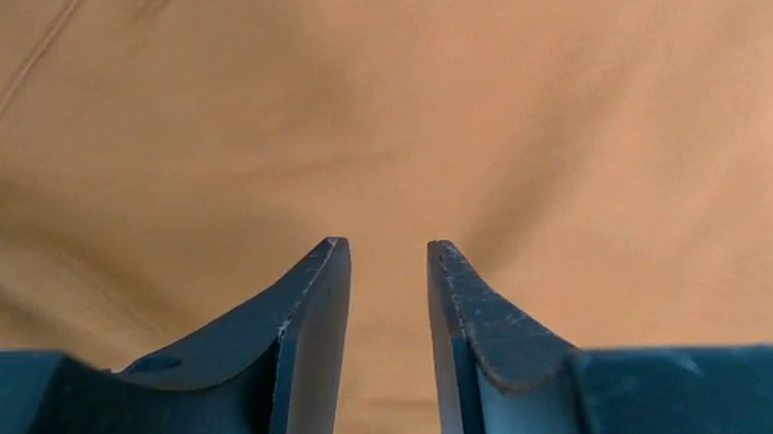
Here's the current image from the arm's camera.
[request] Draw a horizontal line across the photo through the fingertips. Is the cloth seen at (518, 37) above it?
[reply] Yes.
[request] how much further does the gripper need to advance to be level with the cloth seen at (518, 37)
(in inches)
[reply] I'd say 4.3 inches.
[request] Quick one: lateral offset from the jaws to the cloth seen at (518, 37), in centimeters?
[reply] 4.9 centimeters to the right.
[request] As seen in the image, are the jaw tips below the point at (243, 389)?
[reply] No.
